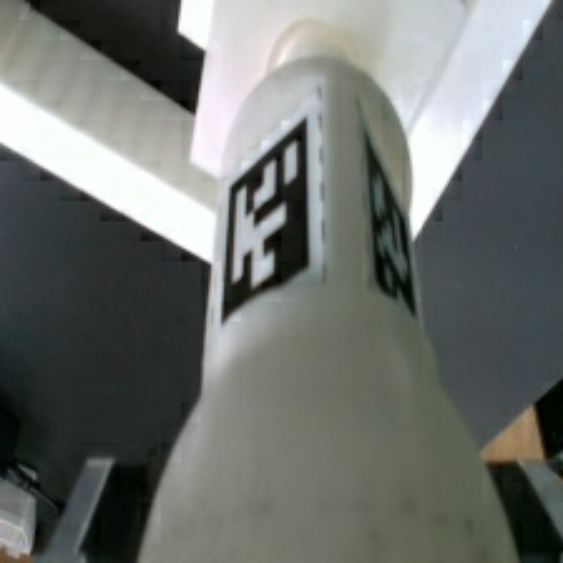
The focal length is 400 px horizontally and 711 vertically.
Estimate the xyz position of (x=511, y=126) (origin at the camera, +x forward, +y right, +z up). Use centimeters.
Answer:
(18.0, 10.2, 3.8)

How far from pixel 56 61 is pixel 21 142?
24 millimetres

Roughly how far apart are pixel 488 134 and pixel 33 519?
0.461m

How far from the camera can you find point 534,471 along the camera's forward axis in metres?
0.088

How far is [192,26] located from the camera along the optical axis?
159 mm

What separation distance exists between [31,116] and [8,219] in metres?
0.100

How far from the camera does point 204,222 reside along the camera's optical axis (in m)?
0.177

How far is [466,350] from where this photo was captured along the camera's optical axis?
0.836 feet

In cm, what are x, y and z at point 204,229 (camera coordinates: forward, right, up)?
(17.9, -3.6, 1.2)

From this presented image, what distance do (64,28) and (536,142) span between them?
215 mm

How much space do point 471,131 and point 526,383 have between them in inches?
6.52

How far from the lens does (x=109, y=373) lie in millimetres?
303

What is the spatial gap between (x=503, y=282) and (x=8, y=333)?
333 mm

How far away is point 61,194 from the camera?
0.728 feet

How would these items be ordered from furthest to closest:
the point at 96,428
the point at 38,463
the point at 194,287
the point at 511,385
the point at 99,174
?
the point at 38,463 → the point at 96,428 → the point at 511,385 → the point at 194,287 → the point at 99,174

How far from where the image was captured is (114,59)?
7.13 inches

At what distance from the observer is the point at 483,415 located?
28.7cm

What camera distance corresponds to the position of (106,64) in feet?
0.581

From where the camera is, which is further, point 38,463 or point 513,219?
point 38,463

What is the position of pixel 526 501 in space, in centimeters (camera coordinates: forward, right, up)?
(8.6, 5.2, -2.7)

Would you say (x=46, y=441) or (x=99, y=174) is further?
(x=46, y=441)

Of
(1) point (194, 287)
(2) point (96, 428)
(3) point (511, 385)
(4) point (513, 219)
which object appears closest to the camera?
(4) point (513, 219)

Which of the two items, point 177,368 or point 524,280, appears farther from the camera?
point 177,368
